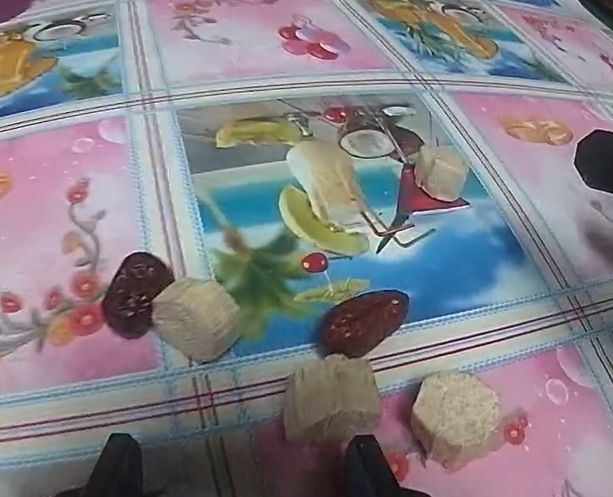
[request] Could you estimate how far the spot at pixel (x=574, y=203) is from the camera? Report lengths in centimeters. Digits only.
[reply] 22.5
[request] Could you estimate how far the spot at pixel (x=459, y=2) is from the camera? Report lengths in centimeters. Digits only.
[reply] 38.1
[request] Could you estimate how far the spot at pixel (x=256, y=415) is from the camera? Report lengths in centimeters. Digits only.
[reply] 13.8
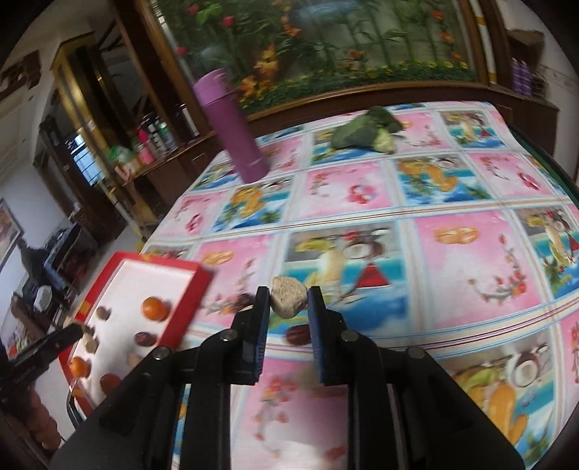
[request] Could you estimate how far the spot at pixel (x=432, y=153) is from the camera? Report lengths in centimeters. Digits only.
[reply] 29.2
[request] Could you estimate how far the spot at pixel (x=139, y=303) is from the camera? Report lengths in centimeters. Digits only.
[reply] 26.2
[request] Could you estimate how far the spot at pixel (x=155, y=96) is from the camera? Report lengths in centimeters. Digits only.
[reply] 110.6
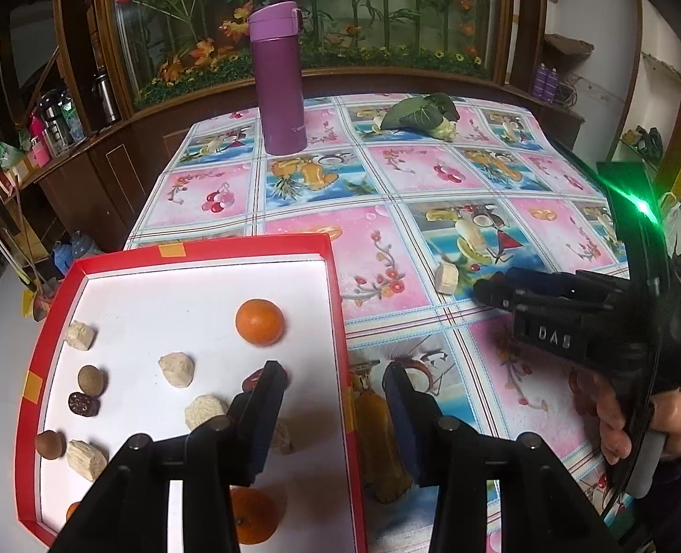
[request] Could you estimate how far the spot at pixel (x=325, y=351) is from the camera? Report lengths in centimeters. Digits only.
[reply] 18.5
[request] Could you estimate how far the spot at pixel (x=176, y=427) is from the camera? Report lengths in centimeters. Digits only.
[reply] 14.0
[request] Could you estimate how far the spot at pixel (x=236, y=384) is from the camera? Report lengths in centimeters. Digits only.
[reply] 16.5
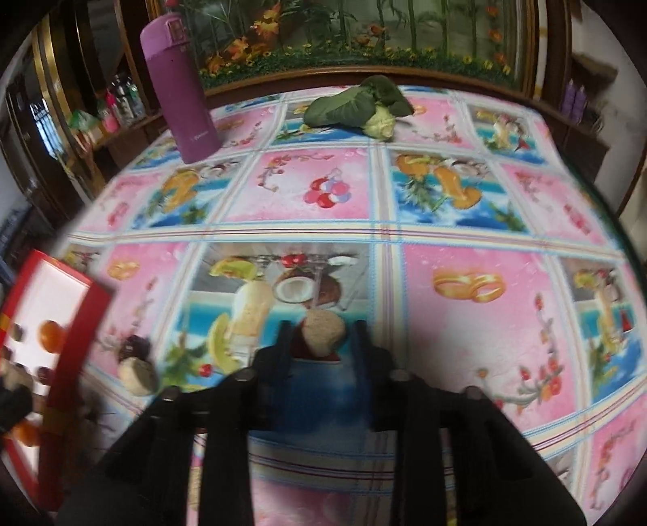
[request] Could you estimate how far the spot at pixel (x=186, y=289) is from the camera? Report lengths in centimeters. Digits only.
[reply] 16.0
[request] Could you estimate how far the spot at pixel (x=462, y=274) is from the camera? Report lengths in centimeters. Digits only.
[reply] 14.3
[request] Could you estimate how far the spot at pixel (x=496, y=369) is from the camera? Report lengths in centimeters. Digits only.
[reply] 10.3
